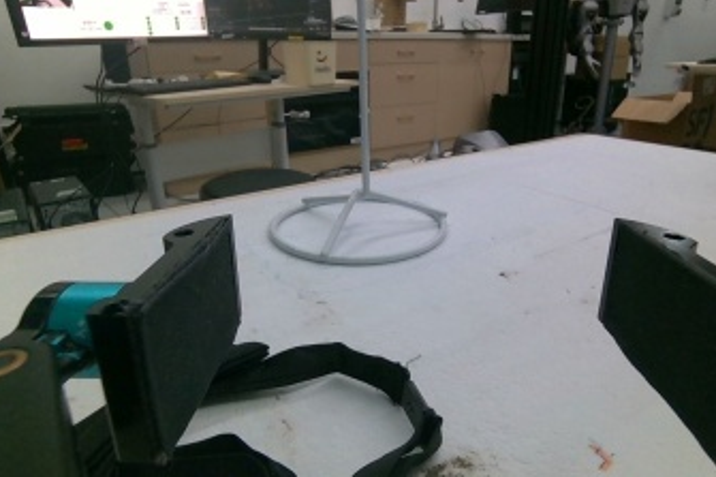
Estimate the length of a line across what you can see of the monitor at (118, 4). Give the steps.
True span ≈ 57.2 cm
Edges: (7, 4), (201, 4)
Apparent span = 201 - 7 = 194 px
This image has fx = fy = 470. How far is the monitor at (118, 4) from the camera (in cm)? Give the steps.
Distance from the camera = focal length · true span / apparent span = 470 · 57.2 / 194 = 138.6 cm
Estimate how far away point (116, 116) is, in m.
2.42
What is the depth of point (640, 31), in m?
3.36
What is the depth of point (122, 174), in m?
2.54
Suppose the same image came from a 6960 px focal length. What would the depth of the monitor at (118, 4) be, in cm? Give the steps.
Distance from the camera = focal length · true span / apparent span = 6960 · 57.2 / 194 = 2052.1 cm
